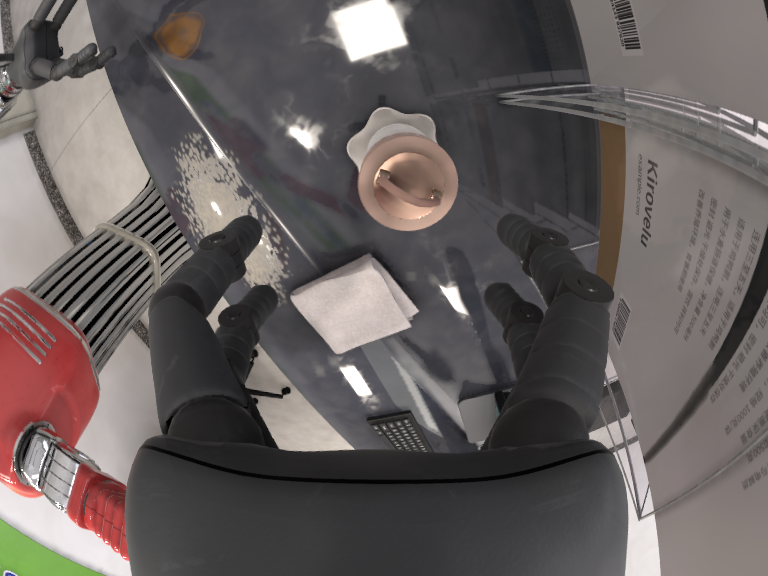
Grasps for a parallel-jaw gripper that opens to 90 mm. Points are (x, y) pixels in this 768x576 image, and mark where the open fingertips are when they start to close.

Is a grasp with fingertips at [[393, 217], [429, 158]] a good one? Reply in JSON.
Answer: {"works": true}

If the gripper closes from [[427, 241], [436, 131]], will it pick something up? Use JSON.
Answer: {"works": true}

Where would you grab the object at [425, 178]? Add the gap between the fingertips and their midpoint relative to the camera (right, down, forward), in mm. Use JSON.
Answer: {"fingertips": [[402, 126], [438, 235]], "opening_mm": 89, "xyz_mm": [28, -76, 210]}

